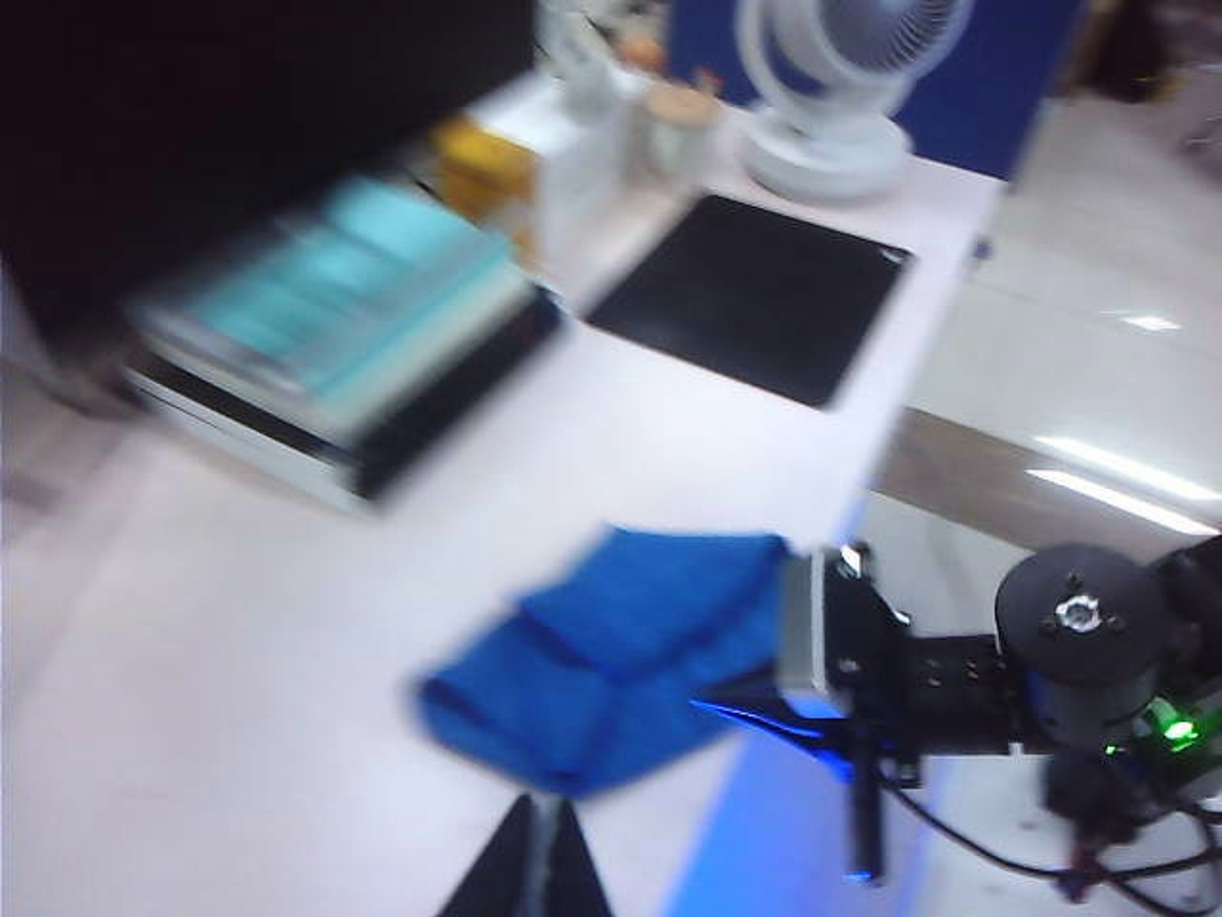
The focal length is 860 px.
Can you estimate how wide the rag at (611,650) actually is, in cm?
13.9 centimeters
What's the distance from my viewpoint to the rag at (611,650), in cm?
55.9 centimeters
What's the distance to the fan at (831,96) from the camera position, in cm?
100.3 centimeters
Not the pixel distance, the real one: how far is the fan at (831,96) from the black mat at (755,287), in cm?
27.1 centimeters
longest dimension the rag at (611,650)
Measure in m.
0.257 meters
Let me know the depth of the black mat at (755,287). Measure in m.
0.916 meters
